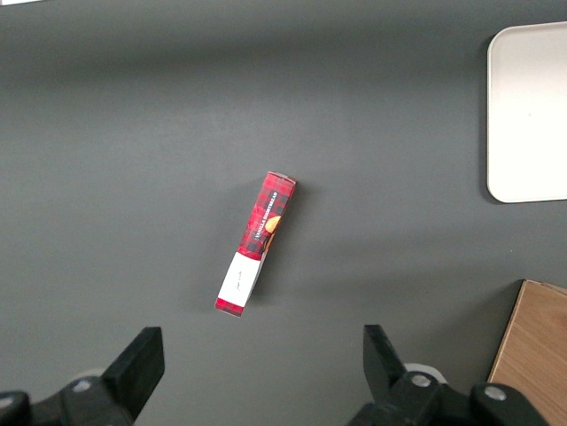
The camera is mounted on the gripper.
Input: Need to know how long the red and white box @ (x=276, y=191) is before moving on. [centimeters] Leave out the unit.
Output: 22.0
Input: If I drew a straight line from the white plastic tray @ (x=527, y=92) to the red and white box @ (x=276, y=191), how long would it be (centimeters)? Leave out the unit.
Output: 41.6
